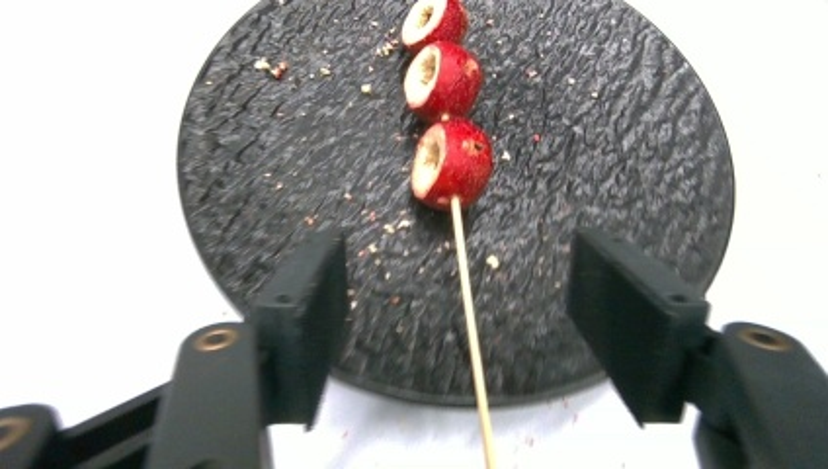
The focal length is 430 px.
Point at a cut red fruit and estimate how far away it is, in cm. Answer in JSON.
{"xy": [452, 159], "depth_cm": 14.5}
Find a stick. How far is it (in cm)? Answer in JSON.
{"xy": [479, 376], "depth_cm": 12.0}
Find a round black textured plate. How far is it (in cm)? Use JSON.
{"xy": [596, 112], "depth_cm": 18.0}
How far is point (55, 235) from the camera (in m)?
0.160
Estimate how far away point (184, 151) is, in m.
0.151
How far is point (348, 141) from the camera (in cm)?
17.0
